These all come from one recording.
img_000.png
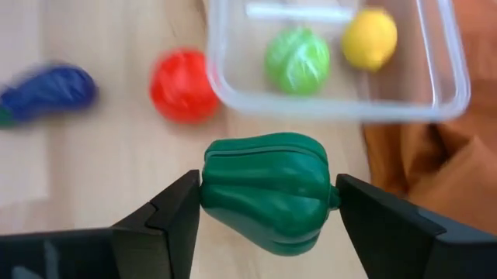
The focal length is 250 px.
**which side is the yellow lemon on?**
right

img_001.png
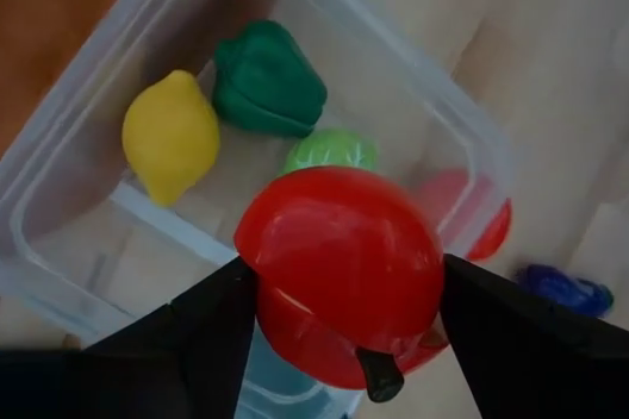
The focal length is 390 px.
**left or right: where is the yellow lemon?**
left

